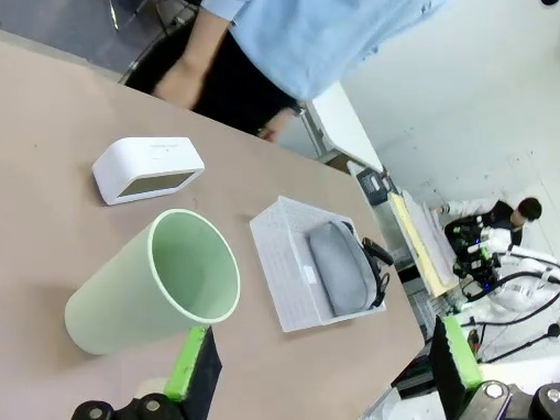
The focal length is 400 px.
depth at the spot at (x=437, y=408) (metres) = 0.880
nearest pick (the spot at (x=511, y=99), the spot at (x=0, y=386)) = spot at (x=0, y=386)
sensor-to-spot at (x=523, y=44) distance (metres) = 2.490
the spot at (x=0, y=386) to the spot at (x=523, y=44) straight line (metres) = 3.383
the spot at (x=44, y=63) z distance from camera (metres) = 0.429
